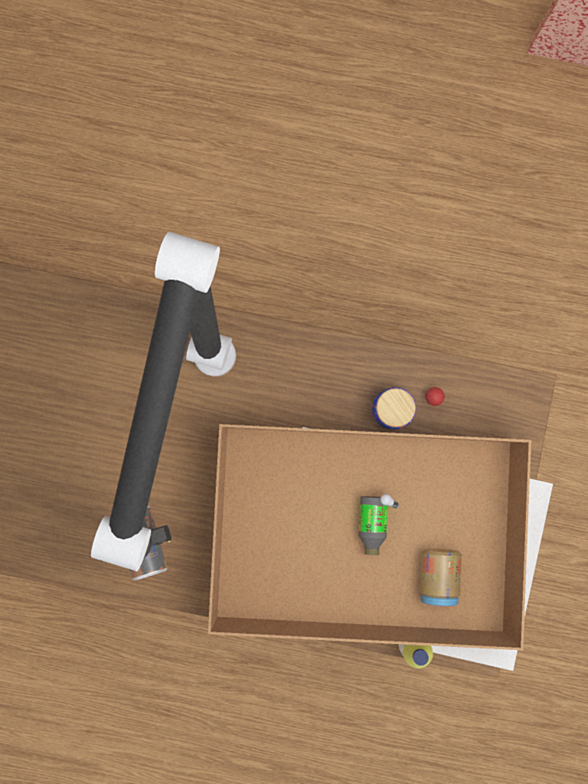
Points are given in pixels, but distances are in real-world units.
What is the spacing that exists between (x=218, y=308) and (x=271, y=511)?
0.44 metres

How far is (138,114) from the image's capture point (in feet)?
9.82

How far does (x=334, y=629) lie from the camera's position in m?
1.99

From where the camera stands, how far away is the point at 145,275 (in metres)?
2.97

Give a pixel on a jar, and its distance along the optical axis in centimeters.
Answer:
(440, 576), 198.7 centimeters

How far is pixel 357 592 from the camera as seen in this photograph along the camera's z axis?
206.6cm

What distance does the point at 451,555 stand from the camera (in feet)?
6.54

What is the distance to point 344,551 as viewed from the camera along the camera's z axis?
2.07 m

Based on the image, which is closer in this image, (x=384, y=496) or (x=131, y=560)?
(x=131, y=560)

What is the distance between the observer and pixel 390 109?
2.99 m

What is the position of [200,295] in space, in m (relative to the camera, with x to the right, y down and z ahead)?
(-0.136, -0.142, 1.462)

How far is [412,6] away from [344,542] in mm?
1766

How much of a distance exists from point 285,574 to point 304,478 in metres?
0.20

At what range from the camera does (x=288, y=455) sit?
2081 millimetres

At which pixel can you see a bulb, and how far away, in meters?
(389, 501), 2.004 meters

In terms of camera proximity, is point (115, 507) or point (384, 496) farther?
point (384, 496)

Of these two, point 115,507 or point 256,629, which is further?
point 256,629

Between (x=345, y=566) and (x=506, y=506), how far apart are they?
14.05 inches

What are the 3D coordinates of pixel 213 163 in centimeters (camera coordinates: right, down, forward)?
(-23.9, -68.4, 298.4)
